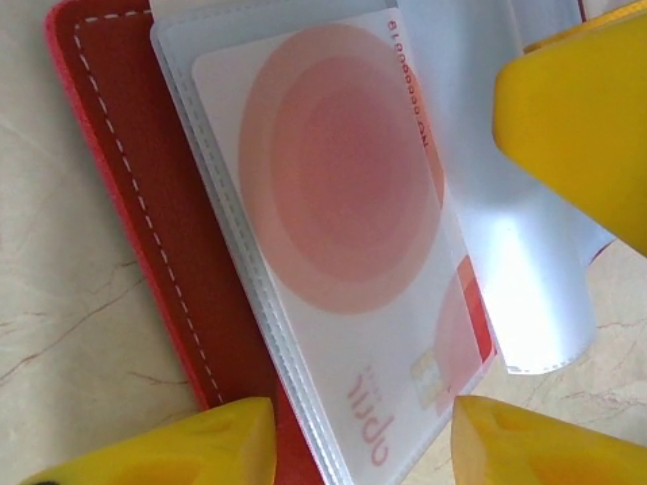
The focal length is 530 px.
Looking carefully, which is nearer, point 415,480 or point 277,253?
point 277,253

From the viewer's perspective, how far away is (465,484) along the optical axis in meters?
0.085

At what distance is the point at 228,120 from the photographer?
8.1 cm

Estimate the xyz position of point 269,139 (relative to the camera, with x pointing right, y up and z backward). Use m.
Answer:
(-0.009, 0.017, -0.086)

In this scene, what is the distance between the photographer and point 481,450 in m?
0.073

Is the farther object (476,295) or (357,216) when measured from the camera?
(476,295)

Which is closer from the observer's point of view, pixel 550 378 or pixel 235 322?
pixel 235 322

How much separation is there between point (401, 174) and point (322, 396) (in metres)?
0.045

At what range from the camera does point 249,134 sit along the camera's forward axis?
0.084 metres

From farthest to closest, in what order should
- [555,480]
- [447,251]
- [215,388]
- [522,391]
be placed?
[522,391]
[447,251]
[215,388]
[555,480]

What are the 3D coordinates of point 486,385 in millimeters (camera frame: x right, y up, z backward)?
(46, -40, -147)

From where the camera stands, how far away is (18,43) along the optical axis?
0.244 ft

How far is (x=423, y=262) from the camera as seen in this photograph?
111 mm

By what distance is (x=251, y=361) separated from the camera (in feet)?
0.308

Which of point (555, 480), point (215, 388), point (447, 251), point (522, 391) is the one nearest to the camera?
point (555, 480)

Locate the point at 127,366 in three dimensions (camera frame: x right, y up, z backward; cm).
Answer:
(-3.1, -1.9, -8.6)

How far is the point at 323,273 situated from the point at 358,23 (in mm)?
47

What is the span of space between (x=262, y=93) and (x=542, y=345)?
0.082m

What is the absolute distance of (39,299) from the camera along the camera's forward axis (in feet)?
0.255

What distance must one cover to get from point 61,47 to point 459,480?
8.9cm

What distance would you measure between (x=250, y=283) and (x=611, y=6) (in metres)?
0.185

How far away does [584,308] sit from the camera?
118mm

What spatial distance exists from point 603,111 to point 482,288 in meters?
0.060
